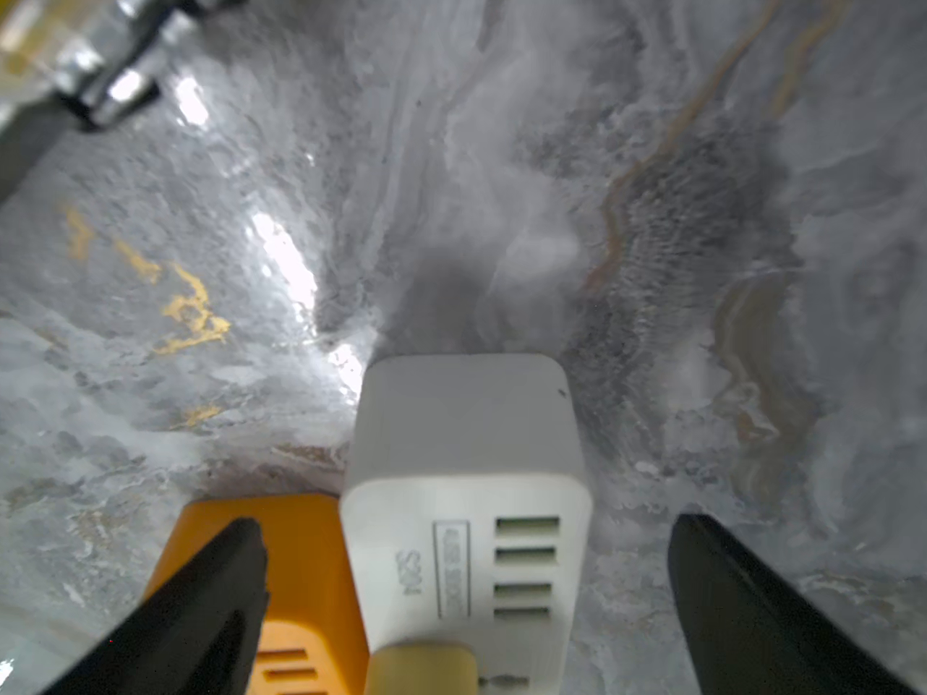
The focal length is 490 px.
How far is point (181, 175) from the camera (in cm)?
9.2
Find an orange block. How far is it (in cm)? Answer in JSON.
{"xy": [312, 650], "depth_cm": 11.5}
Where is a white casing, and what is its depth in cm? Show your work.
Location: (466, 454)
Endpoints: (339, 509), (584, 552)
Apparent size = √((584 − 339)² + (552 − 509)²) = 249 px
Physical size ≈ 5.0 cm
Distance from the camera = focal length × physical size ÷ apparent size = 490 × 5.0 ÷ 249 = 9.8 cm
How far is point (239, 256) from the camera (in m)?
0.10
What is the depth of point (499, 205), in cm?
9.6
